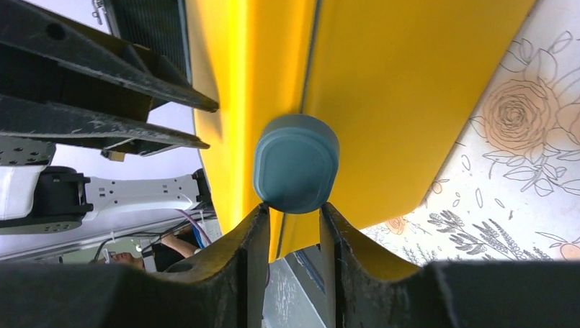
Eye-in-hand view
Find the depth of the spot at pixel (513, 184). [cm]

17.8 cm

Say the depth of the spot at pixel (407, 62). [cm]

14.1 cm

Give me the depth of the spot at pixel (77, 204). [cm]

48.4 cm

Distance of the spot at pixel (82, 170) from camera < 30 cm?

No

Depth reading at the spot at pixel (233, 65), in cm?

11.8 cm

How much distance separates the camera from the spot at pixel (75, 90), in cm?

18.5 cm

